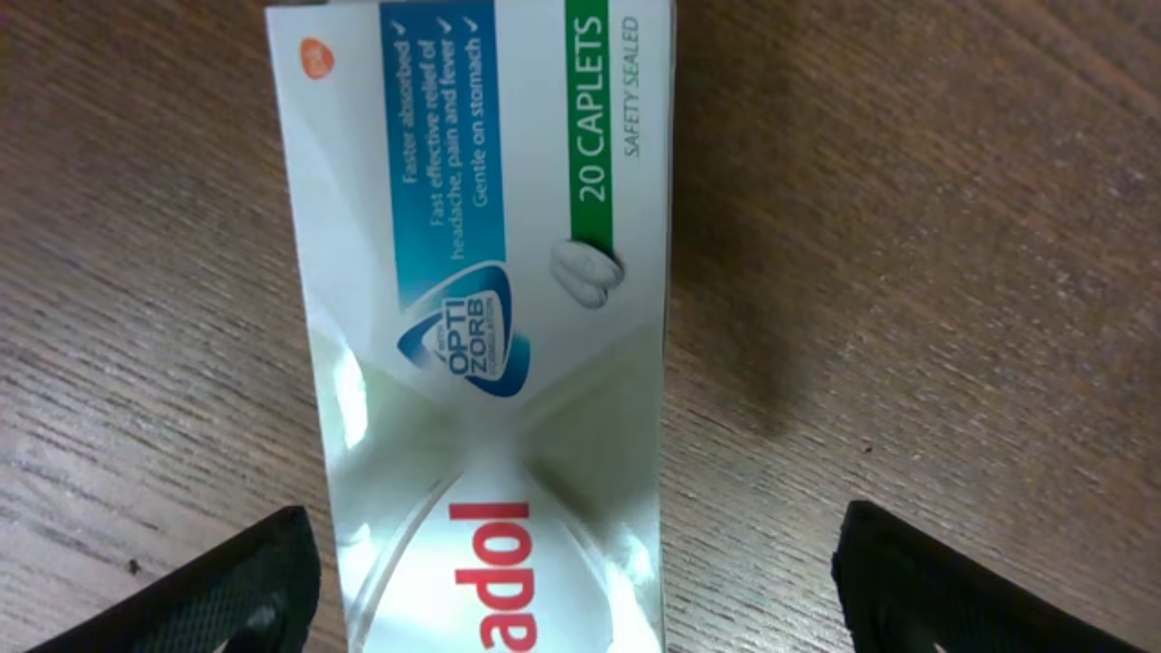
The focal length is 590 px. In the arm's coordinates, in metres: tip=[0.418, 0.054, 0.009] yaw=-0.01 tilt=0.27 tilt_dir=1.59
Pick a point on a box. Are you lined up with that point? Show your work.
Box: at (474, 111)
Where the gripper would land: (576, 536)
Error right in the image ≈ -0.013 m
Error up in the image ≈ 0.063 m
Image right, in the arm's axes = (cos(yaw), sin(yaw)) = (cos(-0.01), sin(-0.01)) = (1.000, -0.010)
Image up, in the arm's axes = (-sin(yaw), cos(yaw)) = (0.010, 1.000)
Move = error right × image right + error up × image up = -0.013 × (1.000, -0.010) + 0.063 × (0.010, 1.000) = (-0.012, 0.063) m
Target = tip + move = (0.418, 0.054) + (-0.012, 0.063) = (0.406, 0.117) m
Length of the move = √((-0.012)² + 0.063²) = 0.064 m
Lined up (within 0.02 m)? 0.064 ≥ 0.02, so no
